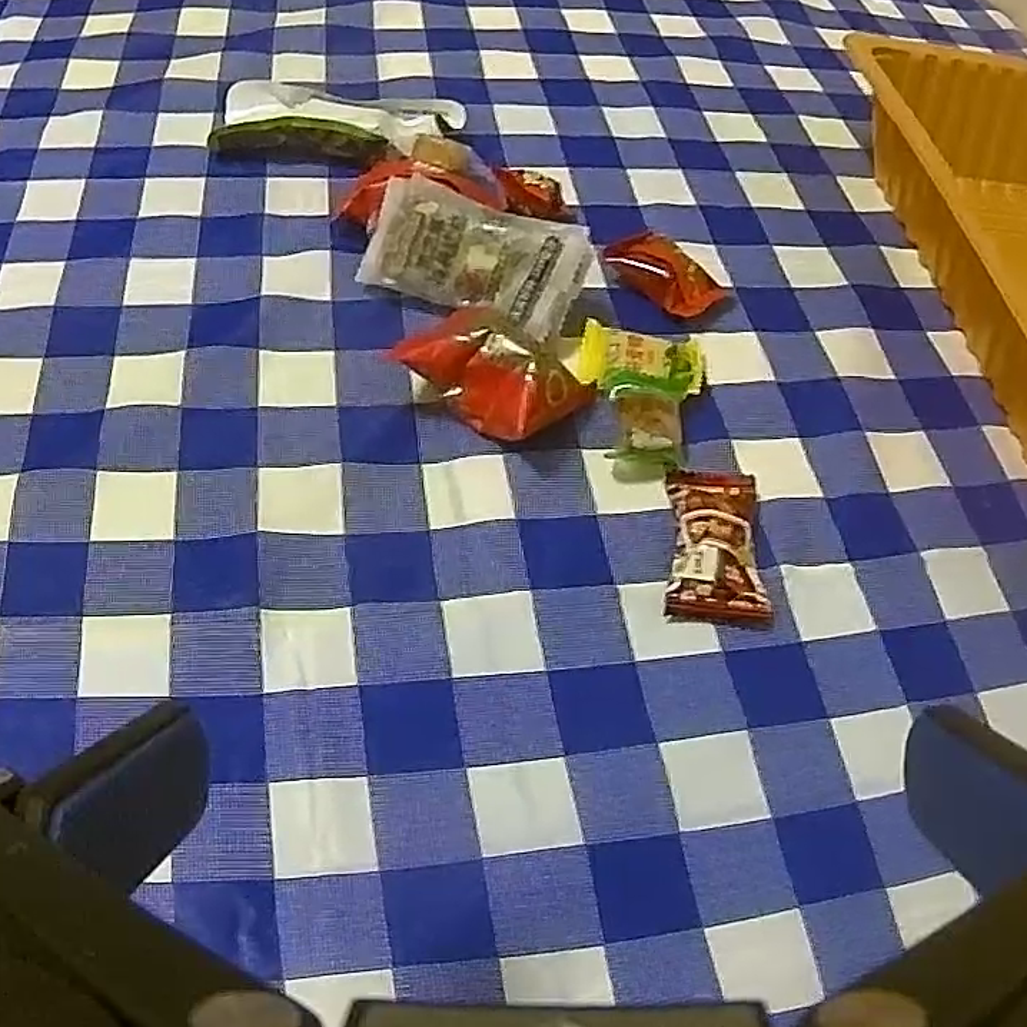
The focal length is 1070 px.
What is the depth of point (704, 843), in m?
0.279
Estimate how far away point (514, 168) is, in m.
0.433
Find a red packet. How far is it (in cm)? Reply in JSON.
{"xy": [645, 262], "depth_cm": 41.5}
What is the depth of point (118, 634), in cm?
29.5
